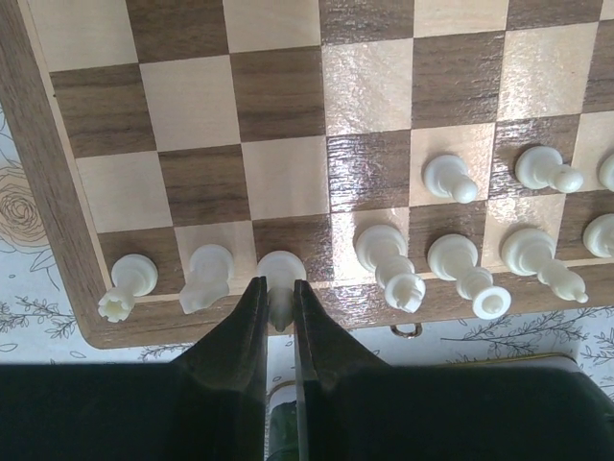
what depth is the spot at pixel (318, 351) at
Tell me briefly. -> Roughly 82 mm.
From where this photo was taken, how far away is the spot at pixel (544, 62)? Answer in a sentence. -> The camera is 144 mm from the spot at pixel (544, 62).
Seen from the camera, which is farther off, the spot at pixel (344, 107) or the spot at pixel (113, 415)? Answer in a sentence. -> The spot at pixel (344, 107) is further away.
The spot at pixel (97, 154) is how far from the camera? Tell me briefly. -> 146 mm.
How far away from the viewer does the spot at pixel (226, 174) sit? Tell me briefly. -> Maybe 152 mm.
